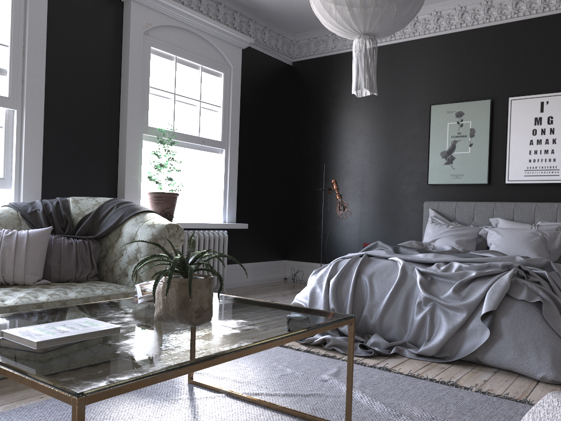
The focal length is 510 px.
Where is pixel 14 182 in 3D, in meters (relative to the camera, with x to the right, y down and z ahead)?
(-2.41, -0.25, 4.63)

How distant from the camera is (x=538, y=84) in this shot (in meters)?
6.11

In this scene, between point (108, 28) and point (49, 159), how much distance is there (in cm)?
160

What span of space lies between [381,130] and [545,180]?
7.42ft

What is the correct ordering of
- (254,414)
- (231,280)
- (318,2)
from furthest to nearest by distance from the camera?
(231,280) → (318,2) → (254,414)

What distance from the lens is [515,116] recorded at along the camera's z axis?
244 inches

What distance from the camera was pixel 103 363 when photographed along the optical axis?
1.51 meters

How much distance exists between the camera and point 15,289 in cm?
352

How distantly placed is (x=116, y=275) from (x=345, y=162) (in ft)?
14.3

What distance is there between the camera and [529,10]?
20.2 feet

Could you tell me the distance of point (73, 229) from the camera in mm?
4228

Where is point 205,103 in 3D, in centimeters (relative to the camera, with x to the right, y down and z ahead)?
(-96, -138, 659)

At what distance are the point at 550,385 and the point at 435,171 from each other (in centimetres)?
389

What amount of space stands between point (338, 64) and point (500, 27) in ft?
7.59

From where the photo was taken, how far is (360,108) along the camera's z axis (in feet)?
24.7

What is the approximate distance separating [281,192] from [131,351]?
6.52 m

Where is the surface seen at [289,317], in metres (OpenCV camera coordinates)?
(0.04, 0.48, 2.31)

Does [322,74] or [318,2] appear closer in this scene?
[318,2]

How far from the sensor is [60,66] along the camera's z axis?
508 centimetres

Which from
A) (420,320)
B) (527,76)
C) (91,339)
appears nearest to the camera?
(91,339)

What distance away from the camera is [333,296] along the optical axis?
429 centimetres

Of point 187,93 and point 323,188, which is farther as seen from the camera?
point 323,188

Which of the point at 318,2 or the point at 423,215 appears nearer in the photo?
the point at 318,2
